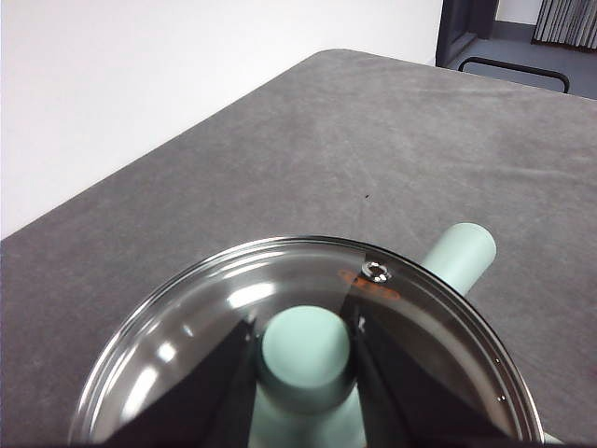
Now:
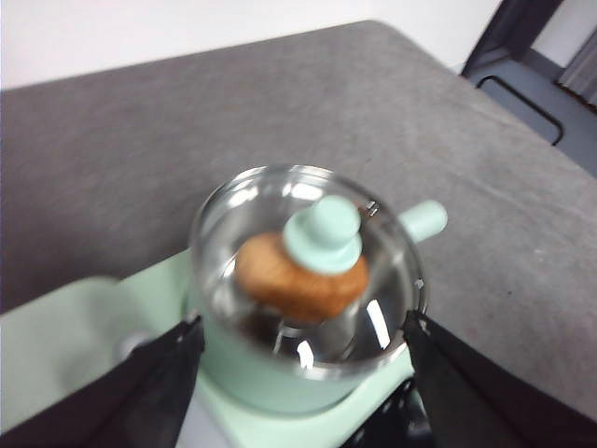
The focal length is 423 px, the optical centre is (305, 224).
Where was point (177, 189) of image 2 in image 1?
hidden
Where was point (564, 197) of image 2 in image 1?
out of view
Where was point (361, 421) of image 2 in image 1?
out of view
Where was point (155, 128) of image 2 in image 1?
[106, 260]
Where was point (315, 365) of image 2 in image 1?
out of view
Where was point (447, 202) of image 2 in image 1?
[481, 206]
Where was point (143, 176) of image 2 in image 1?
[99, 327]
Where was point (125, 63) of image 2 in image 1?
[62, 199]
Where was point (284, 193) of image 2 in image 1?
[243, 302]
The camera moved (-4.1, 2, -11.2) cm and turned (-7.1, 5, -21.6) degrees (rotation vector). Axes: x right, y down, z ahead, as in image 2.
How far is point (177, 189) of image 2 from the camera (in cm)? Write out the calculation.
Same point in image 1: hidden, so can't triangulate
Depth ≈ 46.2 cm
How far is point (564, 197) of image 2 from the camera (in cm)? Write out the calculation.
Same point in image 1: out of view, so can't triangulate
Depth ≈ 67.1 cm
